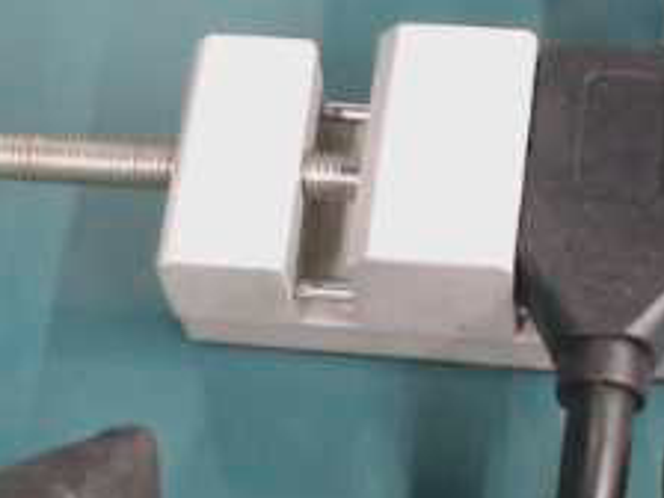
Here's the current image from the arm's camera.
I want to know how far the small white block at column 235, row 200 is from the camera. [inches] 6.9 inches.
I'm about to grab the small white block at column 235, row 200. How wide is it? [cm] 1.2 centimetres.
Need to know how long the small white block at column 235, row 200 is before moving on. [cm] 2.7 centimetres.
